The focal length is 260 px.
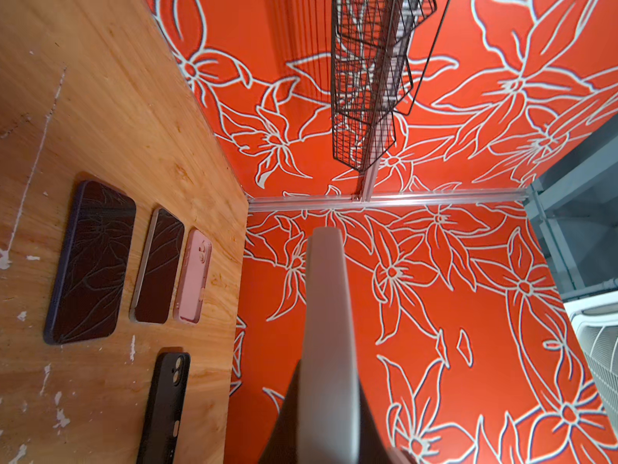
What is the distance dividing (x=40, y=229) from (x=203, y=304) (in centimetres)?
32.2

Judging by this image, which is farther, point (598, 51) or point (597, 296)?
point (597, 296)

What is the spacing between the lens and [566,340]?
69.4cm

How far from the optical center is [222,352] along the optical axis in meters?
0.61

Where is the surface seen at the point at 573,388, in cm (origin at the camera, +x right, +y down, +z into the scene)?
(68.2, 37.6, 65.4)

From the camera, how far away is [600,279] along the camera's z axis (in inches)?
83.10

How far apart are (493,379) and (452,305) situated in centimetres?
18.9

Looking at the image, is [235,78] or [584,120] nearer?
[235,78]

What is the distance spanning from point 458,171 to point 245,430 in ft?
2.94

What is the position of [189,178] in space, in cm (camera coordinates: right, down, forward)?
(-21.7, -9.2, 48.1)

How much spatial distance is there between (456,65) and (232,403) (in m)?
0.90

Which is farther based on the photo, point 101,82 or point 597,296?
point 597,296

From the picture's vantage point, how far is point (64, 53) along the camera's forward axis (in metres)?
0.25

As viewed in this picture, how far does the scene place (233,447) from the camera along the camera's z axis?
26.75 inches

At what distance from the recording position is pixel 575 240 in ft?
7.44

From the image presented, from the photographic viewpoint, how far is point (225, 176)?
655 mm

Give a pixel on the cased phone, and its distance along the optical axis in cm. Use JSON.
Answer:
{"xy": [155, 267], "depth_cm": 37.0}

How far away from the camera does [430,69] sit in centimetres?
48.5
